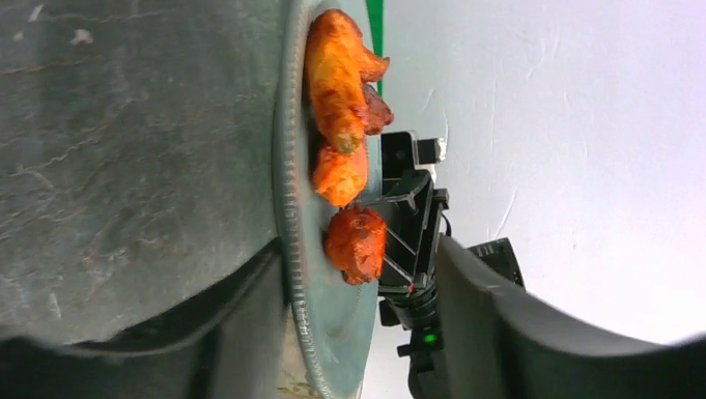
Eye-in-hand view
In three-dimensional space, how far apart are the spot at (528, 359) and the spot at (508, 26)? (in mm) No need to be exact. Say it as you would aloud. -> seven hundred two millimetres
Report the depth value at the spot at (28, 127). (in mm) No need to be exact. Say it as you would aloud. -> one hundred seventy-three millimetres
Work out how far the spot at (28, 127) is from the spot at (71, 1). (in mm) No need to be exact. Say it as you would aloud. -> fifty-eight millimetres
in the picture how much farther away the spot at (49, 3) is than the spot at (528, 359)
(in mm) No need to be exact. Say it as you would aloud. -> one hundred fifteen millimetres
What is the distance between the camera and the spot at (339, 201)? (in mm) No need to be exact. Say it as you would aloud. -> one hundred ninety-three millimetres
